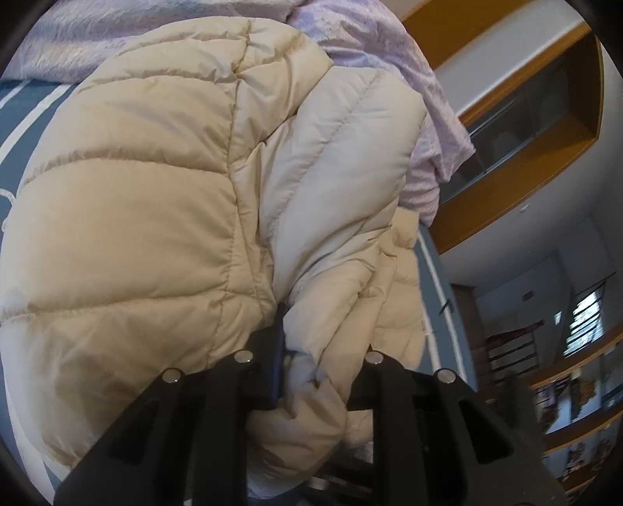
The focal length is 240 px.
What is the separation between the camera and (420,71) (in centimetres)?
31.5

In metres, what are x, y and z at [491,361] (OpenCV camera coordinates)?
(3.270, 1.931, 3.059)

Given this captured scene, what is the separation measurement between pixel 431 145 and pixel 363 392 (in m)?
0.48

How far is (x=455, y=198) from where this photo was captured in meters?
1.42

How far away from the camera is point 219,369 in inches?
2.68

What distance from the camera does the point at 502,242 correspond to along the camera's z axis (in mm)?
1575

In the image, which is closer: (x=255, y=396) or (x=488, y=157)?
(x=255, y=396)

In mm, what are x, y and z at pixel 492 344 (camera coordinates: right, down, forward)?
(3330, 1648, 3185)

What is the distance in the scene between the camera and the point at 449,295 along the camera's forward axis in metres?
0.52

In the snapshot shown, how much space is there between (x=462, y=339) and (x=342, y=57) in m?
0.63

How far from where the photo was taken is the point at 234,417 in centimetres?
4.9

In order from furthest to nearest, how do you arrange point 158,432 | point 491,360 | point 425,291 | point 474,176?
point 491,360
point 474,176
point 425,291
point 158,432

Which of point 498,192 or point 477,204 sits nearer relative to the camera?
point 498,192

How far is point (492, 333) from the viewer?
10.982 ft

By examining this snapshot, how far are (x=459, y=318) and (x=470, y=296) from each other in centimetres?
349.4

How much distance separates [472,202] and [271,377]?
170.0 centimetres

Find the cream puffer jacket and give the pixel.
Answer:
(163, 202)

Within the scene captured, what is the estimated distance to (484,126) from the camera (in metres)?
0.90
